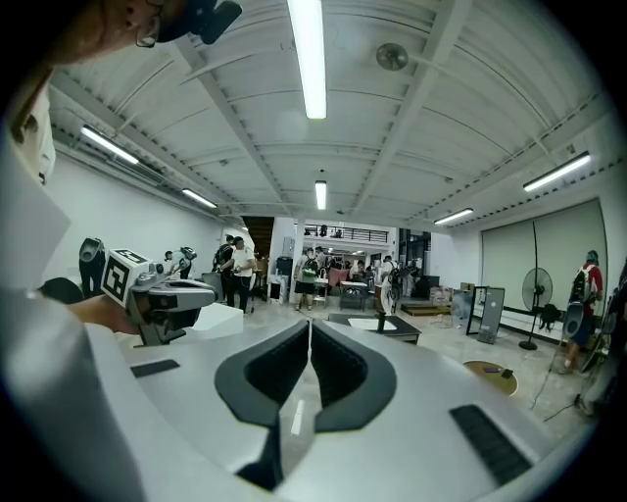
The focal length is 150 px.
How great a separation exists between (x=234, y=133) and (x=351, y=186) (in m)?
2.314

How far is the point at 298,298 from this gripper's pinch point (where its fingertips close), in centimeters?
397.8

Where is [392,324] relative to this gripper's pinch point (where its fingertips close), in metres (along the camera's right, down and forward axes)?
(0.785, 0.714, 1.192)

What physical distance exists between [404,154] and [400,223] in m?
3.015

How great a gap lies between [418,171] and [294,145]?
6.641ft

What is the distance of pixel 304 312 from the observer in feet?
11.554

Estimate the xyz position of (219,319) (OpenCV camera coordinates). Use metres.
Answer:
(-1.058, 0.795, 1.395)

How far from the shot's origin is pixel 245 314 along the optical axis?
2891mm

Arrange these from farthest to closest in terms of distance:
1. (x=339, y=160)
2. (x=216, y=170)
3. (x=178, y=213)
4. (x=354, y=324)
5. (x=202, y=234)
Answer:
(x=202, y=234) → (x=178, y=213) → (x=216, y=170) → (x=339, y=160) → (x=354, y=324)

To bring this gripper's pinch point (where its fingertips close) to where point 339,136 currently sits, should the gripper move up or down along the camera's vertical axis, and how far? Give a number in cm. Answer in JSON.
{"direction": "up", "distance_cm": 149.5}

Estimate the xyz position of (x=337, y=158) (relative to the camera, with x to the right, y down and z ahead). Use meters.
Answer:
(0.351, -1.396, 2.099)

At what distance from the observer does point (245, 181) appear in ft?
9.889

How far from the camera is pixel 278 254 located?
488.5 cm

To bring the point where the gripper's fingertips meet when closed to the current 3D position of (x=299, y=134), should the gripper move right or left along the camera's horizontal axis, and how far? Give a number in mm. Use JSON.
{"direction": "left", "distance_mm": 200}

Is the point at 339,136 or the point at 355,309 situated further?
the point at 355,309

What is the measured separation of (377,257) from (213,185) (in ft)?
18.952

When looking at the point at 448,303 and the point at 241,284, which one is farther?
the point at 448,303

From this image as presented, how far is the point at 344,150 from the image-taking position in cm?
190.3

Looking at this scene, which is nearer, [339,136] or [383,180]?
[339,136]

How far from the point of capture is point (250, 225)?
17.239 ft

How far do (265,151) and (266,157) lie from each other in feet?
0.516

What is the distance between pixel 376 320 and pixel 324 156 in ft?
7.711

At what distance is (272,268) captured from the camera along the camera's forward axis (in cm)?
462.3

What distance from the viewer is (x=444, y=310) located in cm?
343.6

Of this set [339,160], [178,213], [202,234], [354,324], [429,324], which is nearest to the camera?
[354,324]

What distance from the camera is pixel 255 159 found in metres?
2.022

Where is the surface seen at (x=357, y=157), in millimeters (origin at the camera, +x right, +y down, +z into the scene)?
(641, -1378, 2015)
